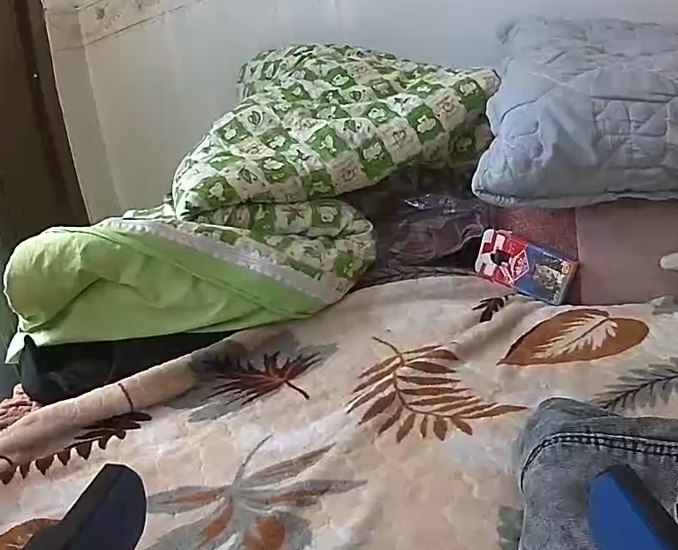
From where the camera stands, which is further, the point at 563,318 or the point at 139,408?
the point at 563,318

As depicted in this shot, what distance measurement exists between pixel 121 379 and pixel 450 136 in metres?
0.471

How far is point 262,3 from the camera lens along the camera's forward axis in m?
0.915

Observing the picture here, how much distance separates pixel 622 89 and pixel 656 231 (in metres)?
0.174

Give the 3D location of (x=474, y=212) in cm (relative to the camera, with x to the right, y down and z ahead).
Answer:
(17.3, -8.2, 68.1)

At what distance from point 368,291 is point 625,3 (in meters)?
0.645

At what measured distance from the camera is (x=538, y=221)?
61.6cm

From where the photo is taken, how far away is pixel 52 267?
531mm

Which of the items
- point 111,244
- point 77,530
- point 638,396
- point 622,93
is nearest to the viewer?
point 77,530

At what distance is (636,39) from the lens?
22.92 inches

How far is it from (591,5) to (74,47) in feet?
3.420

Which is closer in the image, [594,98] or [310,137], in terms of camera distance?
[594,98]

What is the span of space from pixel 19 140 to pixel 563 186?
0.992 m

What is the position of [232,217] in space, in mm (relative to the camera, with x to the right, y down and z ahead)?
(-119, -65, 599)

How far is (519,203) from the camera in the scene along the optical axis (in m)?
0.531

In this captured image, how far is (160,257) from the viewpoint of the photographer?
21.55 inches

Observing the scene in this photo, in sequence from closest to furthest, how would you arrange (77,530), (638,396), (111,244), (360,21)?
(77,530) < (638,396) < (111,244) < (360,21)

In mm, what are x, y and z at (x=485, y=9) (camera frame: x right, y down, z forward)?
(236, -445, 801)

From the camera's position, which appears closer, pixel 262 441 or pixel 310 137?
pixel 262 441

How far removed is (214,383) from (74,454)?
161mm

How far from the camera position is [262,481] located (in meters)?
0.385

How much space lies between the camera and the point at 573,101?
50.0 cm

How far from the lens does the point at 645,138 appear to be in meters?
0.475
